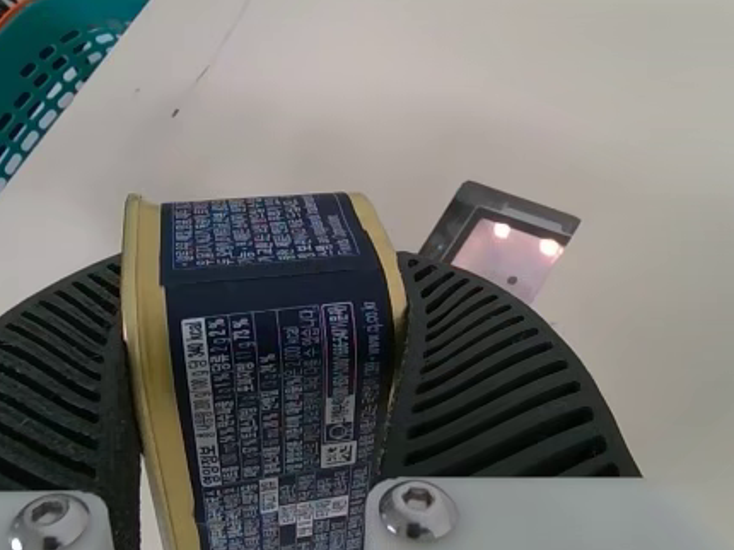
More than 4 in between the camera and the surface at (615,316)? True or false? True.
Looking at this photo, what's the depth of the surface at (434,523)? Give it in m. 0.061 m.
